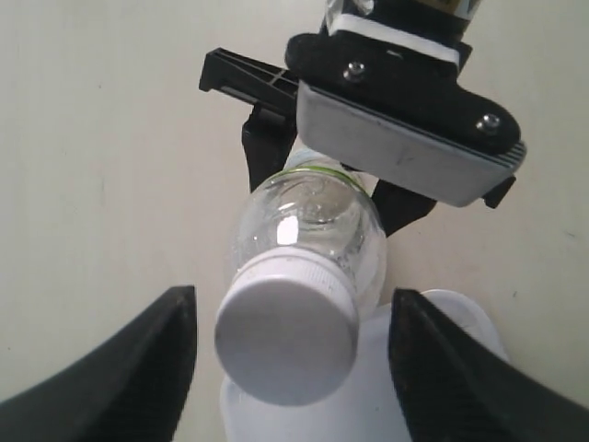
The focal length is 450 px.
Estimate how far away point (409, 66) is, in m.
0.153
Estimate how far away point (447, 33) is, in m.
0.183
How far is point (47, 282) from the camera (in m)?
0.416
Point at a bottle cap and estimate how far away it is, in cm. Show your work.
Pixel: (287, 327)
Endpoints: (273, 402), (303, 250)
Span in the image = √((303 - 273)² + (402 - 250)²) = 155 px
True span ≈ 4.3 cm
Depth = focal length · true span / span in the image = 450 · 4.3 / 155 = 12.5 cm
